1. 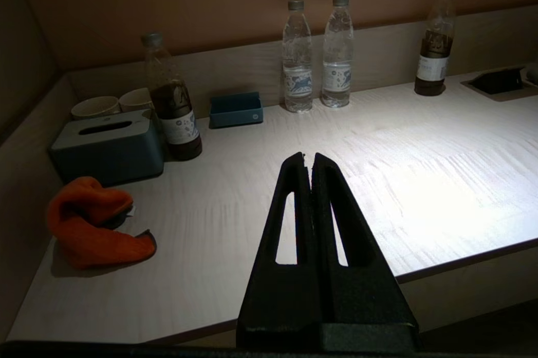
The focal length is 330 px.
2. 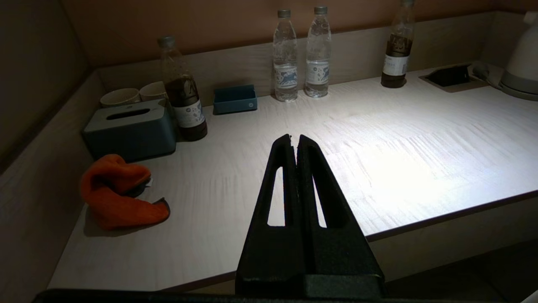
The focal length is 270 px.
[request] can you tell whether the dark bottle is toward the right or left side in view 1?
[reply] left
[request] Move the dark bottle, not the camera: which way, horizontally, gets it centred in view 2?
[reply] right
